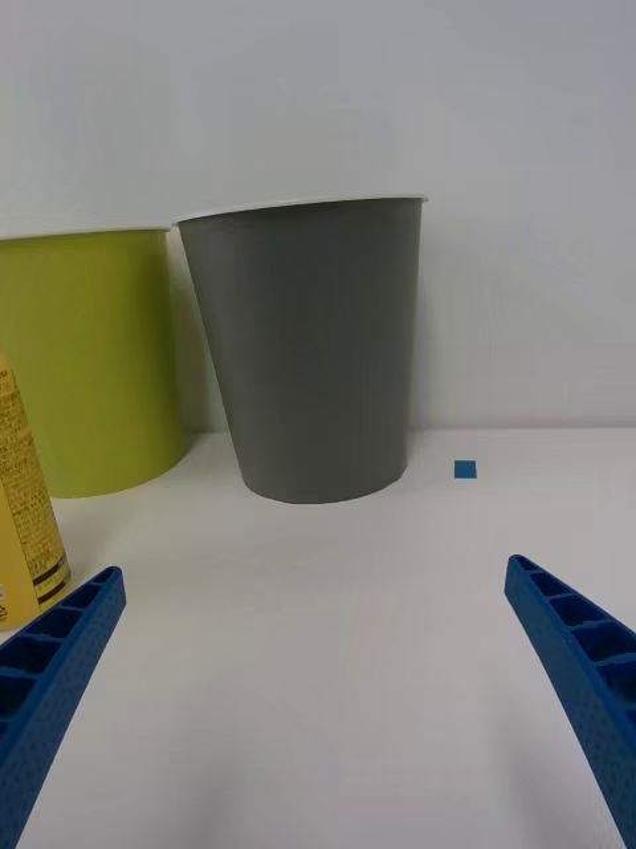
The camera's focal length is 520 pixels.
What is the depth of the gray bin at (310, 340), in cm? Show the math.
Real span ≈ 22.7 cm
Edges: (300, 205), (327, 502)
Span in pixels = √((327 − 300)² + (502 − 205)²) = 298 px
Depth = focal length × real span / span in pixels = 520 × 22.7 / 298 = 39.6 cm
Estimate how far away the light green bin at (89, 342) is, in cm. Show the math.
Real span ≈ 22.8 cm
Edges: (77, 233), (99, 494)
Span in pixels = √((99 − 77)² + (494 − 233)²) = 262 px
Depth = focal length × real span / span in pixels = 520 × 22.8 / 262 = 45.3 cm
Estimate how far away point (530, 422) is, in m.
0.549
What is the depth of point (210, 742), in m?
0.229
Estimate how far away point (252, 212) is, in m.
0.338
